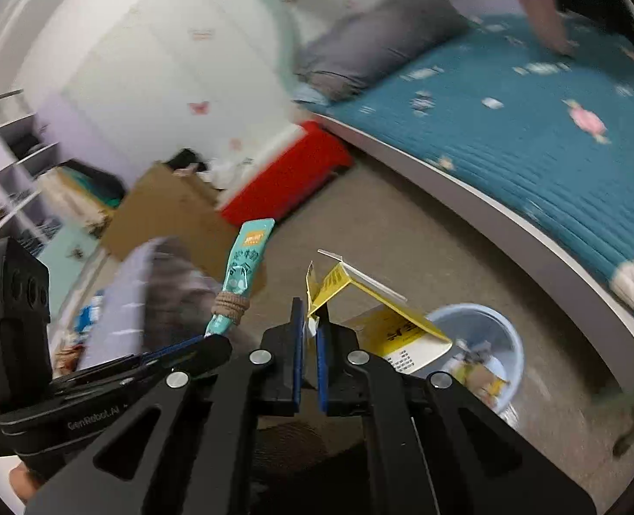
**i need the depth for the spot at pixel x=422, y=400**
The camera is 67 mm from the spot at pixel x=422, y=400.

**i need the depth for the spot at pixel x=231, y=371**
The camera is 74 mm from the spot at pixel x=231, y=371.

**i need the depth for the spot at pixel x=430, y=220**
The camera is 968 mm from the spot at pixel x=430, y=220.

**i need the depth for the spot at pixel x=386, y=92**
The camera is 867 mm from the spot at pixel x=386, y=92.

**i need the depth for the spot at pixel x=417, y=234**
The camera is 976 mm from the spot at pixel x=417, y=234.

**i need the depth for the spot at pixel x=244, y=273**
The camera is 183 mm from the spot at pixel x=244, y=273.

